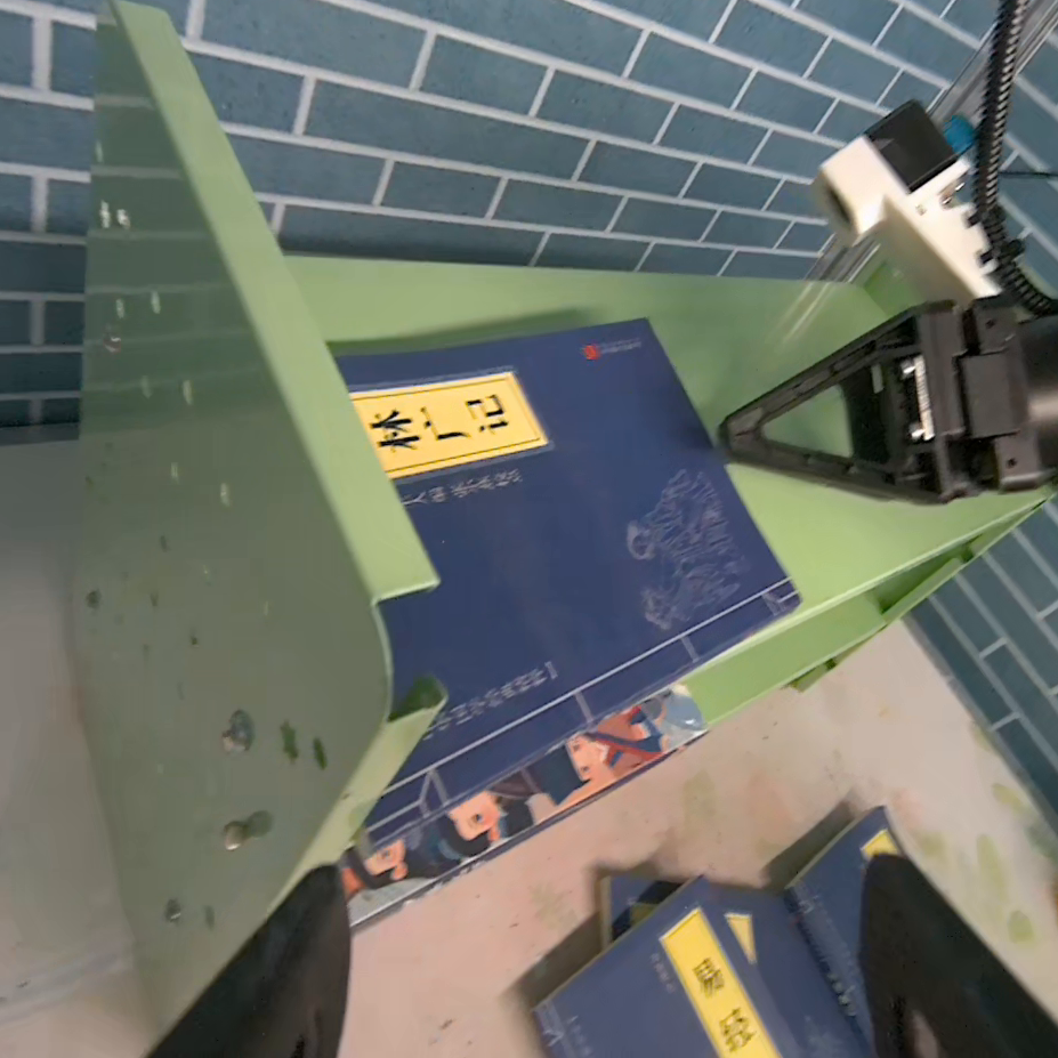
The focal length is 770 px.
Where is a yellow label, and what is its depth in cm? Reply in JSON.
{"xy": [438, 425], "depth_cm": 25.5}
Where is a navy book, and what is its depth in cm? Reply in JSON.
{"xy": [544, 449], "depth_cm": 27.2}
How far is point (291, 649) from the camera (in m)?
0.158
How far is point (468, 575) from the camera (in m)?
0.230
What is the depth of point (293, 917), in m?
0.081
